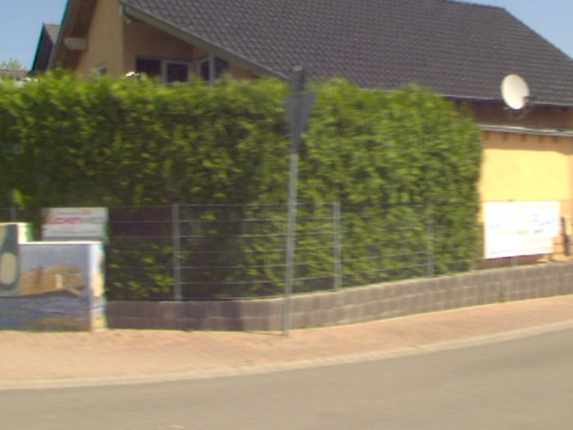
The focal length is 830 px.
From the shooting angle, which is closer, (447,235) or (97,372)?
(97,372)

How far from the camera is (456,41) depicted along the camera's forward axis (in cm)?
2483

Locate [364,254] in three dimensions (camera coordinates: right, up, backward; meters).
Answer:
(1.21, -0.58, -12.68)

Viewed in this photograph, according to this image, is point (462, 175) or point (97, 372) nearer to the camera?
point (97, 372)

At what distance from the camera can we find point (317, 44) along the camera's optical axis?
21.1m

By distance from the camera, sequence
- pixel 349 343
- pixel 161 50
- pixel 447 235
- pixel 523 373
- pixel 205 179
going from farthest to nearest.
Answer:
pixel 161 50, pixel 447 235, pixel 205 179, pixel 349 343, pixel 523 373

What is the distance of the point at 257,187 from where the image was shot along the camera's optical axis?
11260 millimetres

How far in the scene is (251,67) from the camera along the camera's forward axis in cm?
1922

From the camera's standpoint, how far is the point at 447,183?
1404 centimetres

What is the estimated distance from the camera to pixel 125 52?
72.0 feet

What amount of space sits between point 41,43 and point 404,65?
74.2ft

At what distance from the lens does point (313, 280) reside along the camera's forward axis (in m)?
11.8

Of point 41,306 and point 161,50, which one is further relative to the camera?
point 161,50

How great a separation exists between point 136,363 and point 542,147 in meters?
10.6

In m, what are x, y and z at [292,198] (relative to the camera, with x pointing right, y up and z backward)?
(0.09, 0.21, -10.75)

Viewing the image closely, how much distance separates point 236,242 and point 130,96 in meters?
2.41

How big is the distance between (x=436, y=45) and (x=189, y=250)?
15.0 metres

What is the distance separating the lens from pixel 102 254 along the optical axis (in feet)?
37.4

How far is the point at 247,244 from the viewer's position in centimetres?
1125

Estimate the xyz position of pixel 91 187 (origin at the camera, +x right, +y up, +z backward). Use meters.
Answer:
(-2.67, 0.36, -11.60)

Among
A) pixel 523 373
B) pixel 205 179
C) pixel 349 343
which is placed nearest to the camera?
pixel 523 373

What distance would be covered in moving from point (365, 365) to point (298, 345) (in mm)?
1328

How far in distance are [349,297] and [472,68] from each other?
13210 millimetres
